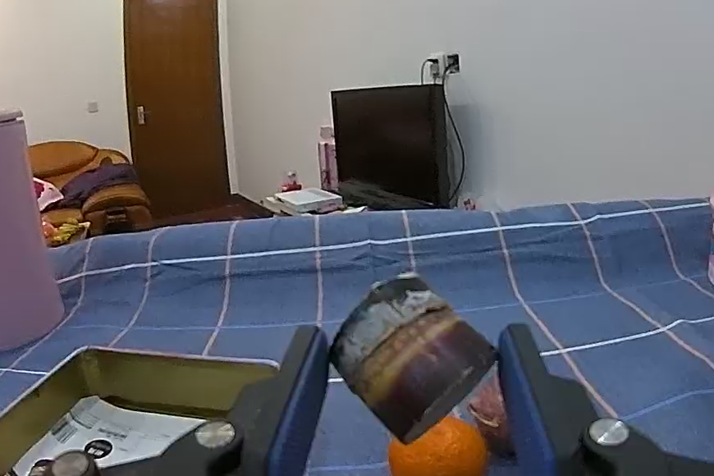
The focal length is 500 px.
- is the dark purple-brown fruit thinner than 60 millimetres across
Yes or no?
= Yes
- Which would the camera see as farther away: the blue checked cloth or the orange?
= blue checked cloth
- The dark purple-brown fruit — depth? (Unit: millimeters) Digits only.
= 107
